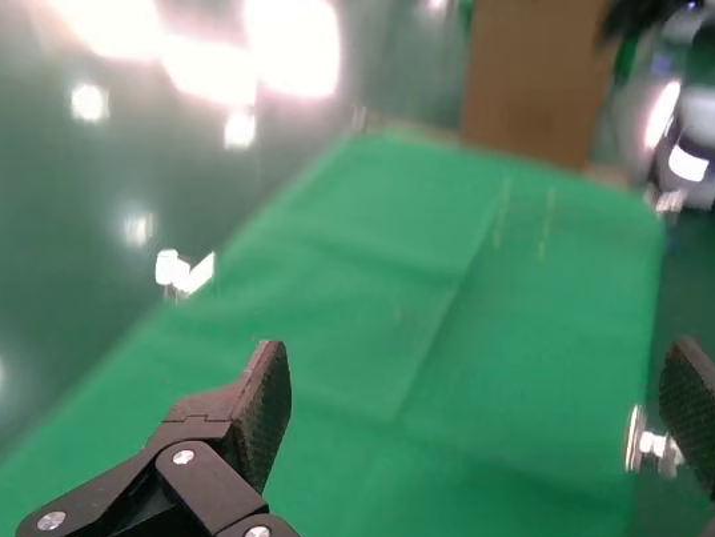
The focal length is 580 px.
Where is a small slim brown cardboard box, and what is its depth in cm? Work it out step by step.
Location: (539, 72)
Endpoints: (469, 73), (607, 86)
Span in pixels = √((607 - 469)² + (86 - 73)²) = 139 px
True span ≈ 41.1 cm
Depth = focal length · true span / span in pixels = 580 · 41.1 / 139 = 171.5 cm
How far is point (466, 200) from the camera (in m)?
0.981
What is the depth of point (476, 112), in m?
1.829
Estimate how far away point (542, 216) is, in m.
0.972
